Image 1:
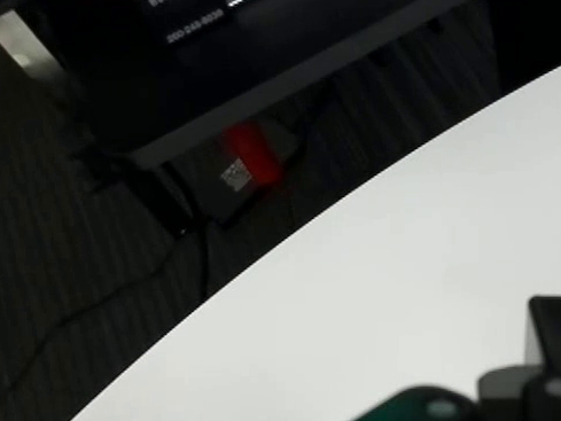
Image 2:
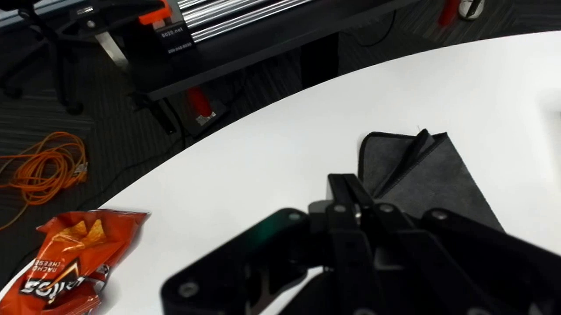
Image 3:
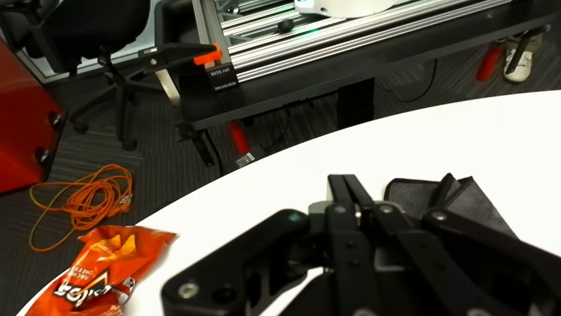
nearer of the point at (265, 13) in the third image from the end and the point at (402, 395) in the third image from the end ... the point at (402, 395) in the third image from the end
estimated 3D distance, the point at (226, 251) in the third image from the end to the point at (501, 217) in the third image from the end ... 37.7 inches
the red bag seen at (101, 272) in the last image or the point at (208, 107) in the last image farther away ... the point at (208, 107) in the last image
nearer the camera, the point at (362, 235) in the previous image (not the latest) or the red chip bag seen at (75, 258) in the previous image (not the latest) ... the point at (362, 235) in the previous image (not the latest)
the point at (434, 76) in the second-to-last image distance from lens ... 18.4 inches
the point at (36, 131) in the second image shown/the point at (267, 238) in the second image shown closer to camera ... the point at (267, 238) in the second image shown
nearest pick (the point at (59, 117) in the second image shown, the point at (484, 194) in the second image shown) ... the point at (484, 194) in the second image shown
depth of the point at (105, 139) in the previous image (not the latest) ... 54.9 inches
